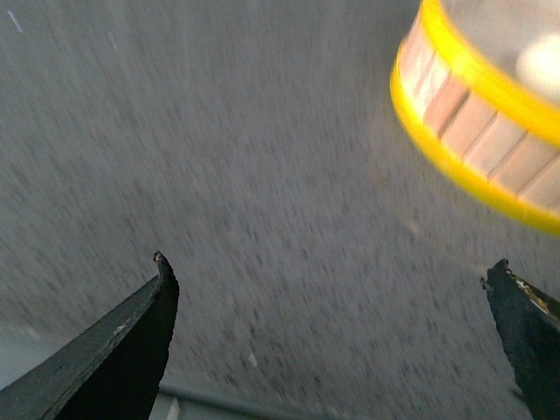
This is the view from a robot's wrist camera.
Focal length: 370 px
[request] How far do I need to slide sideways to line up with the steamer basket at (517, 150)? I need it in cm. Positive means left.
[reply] -10.7
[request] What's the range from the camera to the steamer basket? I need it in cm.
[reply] 19.2
